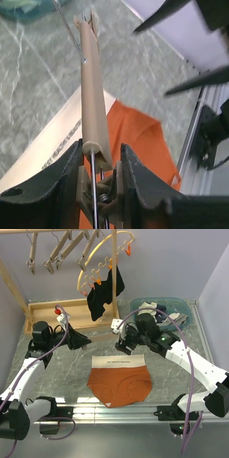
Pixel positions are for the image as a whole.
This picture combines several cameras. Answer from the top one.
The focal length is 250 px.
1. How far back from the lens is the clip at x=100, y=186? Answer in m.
0.126 m
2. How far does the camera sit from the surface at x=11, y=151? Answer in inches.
14.0 in
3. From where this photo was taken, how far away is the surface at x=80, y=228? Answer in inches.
13.9 in
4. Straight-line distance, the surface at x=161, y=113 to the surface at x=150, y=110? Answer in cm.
3.2 cm
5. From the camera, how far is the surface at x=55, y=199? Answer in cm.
7.3 cm
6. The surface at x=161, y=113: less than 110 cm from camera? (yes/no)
Yes
